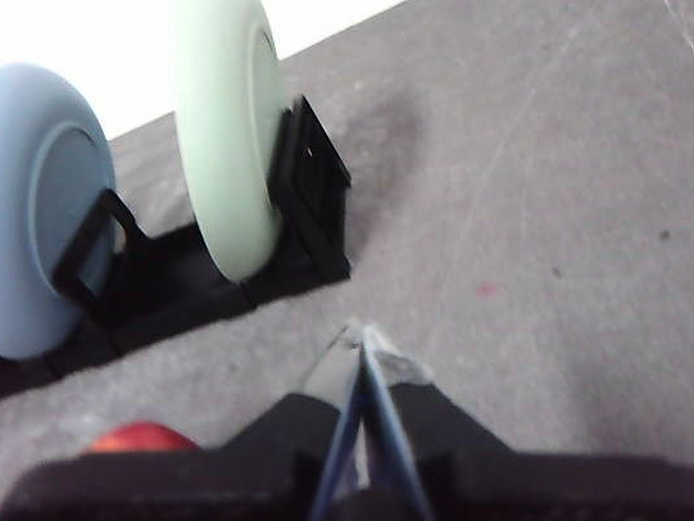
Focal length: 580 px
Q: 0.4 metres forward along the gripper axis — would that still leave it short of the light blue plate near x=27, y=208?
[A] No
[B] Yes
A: [A]
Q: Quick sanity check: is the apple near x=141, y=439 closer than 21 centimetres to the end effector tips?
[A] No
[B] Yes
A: [B]
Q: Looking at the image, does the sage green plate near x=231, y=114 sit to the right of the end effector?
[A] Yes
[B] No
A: [B]
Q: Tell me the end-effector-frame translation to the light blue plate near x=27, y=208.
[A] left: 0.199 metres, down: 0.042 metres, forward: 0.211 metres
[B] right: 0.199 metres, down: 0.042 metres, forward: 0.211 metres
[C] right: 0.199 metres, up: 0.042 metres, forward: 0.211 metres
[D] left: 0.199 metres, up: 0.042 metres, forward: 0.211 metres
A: [A]
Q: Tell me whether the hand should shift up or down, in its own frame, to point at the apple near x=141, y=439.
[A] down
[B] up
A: [A]
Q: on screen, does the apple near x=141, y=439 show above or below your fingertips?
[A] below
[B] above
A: [A]
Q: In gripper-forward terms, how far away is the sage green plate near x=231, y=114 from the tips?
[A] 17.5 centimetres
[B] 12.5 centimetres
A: [A]
